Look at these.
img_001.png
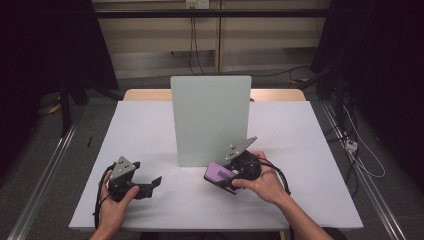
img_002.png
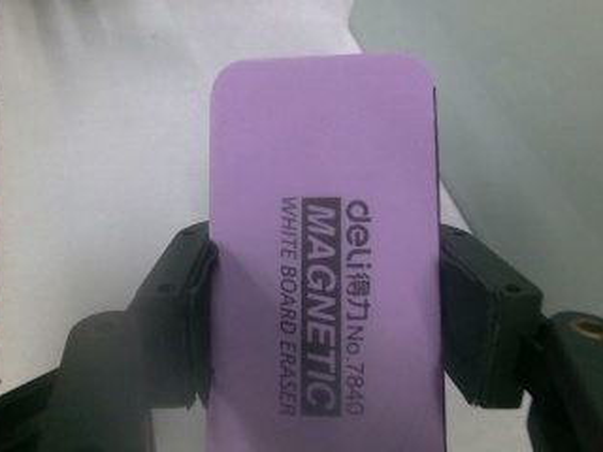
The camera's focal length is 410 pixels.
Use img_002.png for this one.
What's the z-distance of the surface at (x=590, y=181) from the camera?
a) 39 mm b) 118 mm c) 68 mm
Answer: b
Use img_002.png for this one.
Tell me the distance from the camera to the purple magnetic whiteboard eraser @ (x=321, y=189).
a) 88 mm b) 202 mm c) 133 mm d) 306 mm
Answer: a
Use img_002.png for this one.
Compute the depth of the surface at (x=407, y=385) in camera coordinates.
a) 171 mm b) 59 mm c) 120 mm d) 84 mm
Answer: d
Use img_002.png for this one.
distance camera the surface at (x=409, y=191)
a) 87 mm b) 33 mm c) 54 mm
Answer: a
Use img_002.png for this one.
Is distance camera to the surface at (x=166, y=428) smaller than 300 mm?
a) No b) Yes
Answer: b
